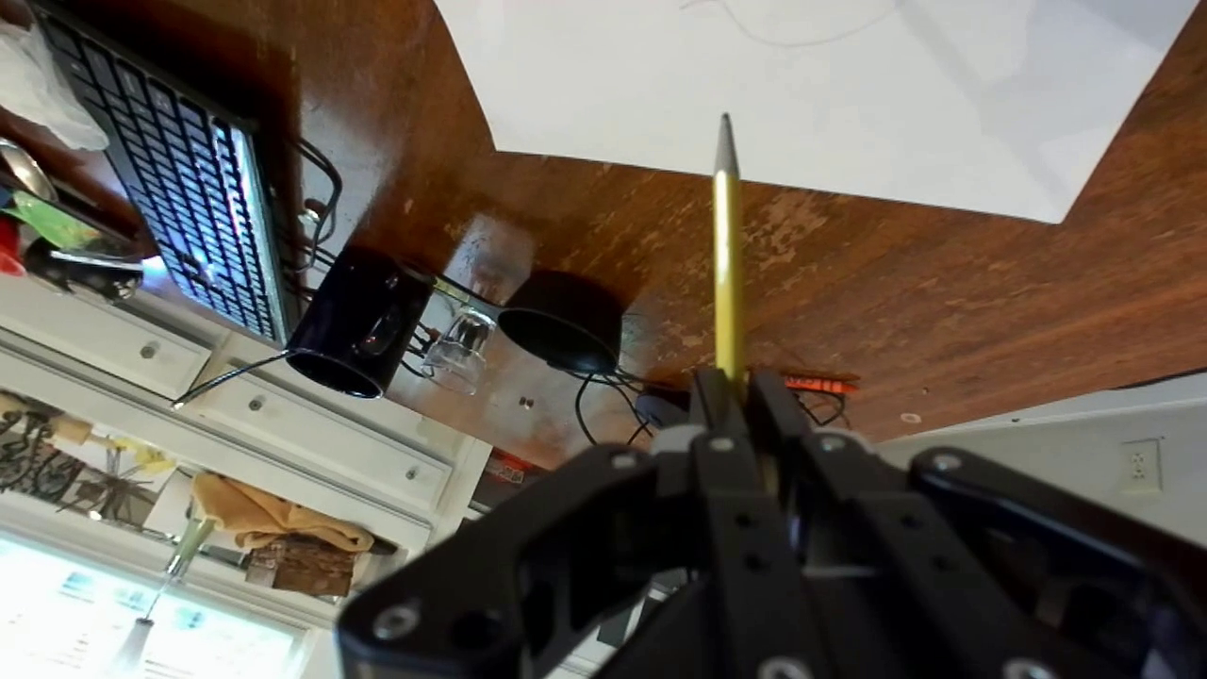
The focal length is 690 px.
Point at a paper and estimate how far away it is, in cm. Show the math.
Position in the image: (936, 102)
Edges: (484, 111), (1128, 111)
Span in pixels = 1128 − 484 = 644 px
True span ≈ 27.3 cm
Distance from the camera = focal length × true span / span in pixels = 690 × 27.3 / 644 = 29.2 cm
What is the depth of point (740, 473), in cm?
11.6
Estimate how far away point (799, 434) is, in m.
0.132
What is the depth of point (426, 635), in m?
0.082
